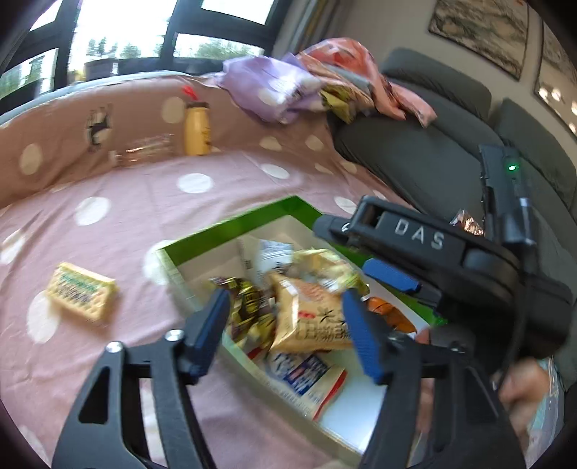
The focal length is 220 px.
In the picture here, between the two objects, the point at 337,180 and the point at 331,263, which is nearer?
the point at 331,263

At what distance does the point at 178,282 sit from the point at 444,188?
786mm

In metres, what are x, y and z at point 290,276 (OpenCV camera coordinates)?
(0.002, 0.044, 0.242)

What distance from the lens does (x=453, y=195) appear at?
586mm

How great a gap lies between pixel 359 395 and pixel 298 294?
136mm

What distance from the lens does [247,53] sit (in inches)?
40.34

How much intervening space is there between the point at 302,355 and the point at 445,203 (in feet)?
2.246

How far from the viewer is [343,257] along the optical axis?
293mm

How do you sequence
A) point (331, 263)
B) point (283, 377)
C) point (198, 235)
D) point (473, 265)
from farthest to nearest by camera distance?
point (331, 263), point (198, 235), point (283, 377), point (473, 265)

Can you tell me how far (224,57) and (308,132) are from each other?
877 mm

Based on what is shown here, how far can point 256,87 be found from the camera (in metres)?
0.494

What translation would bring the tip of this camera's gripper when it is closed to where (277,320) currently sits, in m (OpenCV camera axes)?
(-0.011, 0.045, 0.067)

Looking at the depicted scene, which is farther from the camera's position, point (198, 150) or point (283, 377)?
point (198, 150)

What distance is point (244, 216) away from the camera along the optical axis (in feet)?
0.827

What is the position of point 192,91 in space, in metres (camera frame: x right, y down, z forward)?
(-0.237, -0.354, 0.419)

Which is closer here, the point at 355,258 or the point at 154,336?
the point at 154,336

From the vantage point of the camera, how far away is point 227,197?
0.376 m

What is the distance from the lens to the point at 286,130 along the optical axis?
669mm

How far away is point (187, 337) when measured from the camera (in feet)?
0.248

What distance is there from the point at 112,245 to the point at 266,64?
698 mm

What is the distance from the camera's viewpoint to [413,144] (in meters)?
0.661

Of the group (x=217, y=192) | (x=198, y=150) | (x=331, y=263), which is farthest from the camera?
(x=198, y=150)

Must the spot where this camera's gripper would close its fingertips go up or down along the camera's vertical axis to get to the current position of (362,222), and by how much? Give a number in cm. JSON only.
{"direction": "up", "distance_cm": 4.1}

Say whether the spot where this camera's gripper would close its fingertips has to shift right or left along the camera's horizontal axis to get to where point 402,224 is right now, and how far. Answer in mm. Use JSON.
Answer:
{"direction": "right", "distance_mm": 50}

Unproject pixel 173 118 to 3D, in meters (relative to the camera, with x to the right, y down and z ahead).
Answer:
(-0.285, -0.290, 0.437)

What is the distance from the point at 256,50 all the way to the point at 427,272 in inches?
60.71

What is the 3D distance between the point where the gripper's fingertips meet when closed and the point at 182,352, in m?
0.074
